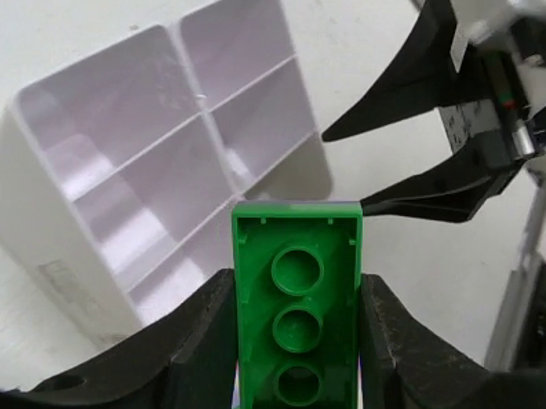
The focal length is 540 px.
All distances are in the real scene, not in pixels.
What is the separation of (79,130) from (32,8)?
0.317ft

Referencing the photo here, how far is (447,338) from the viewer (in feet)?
1.821

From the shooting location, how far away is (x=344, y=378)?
0.140m

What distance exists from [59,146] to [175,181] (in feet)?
0.271

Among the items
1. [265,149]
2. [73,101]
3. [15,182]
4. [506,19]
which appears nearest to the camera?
[506,19]

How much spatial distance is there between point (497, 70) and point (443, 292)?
1.211 feet

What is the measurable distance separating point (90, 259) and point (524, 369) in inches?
20.92

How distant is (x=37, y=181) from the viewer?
0.832 feet

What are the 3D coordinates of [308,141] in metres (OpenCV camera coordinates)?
(0.027, -0.047, 0.403)

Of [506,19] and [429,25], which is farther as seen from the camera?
[429,25]

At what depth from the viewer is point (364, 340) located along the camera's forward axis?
117 millimetres

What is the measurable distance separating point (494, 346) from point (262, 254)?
21.69 inches

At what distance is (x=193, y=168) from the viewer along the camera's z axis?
34.1 cm

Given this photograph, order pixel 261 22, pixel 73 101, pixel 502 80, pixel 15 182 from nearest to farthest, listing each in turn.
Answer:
1. pixel 502 80
2. pixel 15 182
3. pixel 73 101
4. pixel 261 22

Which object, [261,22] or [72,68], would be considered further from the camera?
[261,22]

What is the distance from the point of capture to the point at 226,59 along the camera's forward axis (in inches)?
16.04

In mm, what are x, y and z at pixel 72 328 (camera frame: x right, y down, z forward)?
(-125, 78, 345)

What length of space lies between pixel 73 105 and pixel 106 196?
0.269 feet

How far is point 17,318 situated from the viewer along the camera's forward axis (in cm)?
33.0

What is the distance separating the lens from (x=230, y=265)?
38.9 cm

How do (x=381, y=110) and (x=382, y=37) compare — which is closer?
(x=381, y=110)

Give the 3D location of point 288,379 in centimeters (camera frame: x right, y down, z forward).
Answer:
(0.4, 4.7, 14.3)

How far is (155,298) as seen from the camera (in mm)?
380
